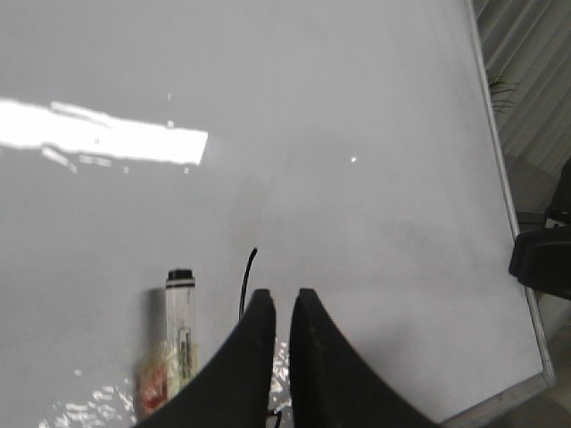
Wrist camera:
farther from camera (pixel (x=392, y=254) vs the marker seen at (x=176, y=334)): Pixel (x=392, y=254).
